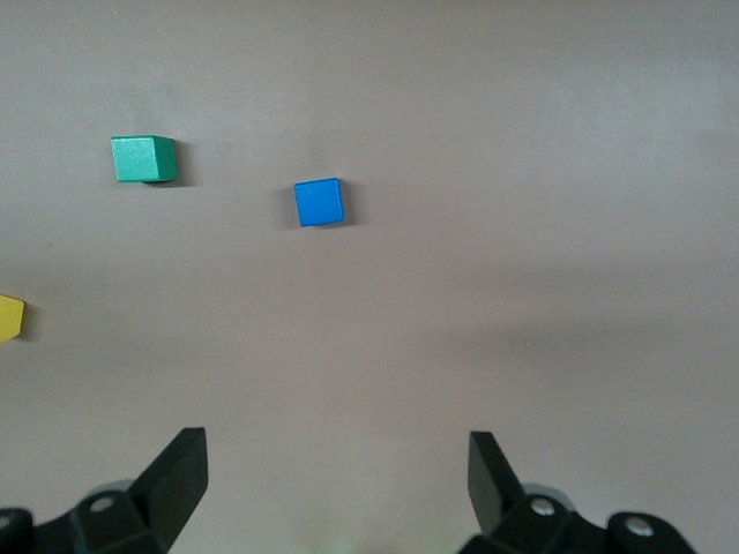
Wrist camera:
Which is closer to the camera if you compare the spot at (1, 343) and the spot at (285, 39)? Format: JSON
Answer: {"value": "spot at (285, 39)"}
camera to the spot at (506, 447) distance pls
I need it in mm. Format: JSON
Answer: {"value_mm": 624}
How far away from the viewer does the spot at (647, 498) sit? I need it in mm. Format: JSON
Answer: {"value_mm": 642}
distance from camera to the spot at (35, 67)? I need it in mm. Format: JSON
Answer: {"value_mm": 517}
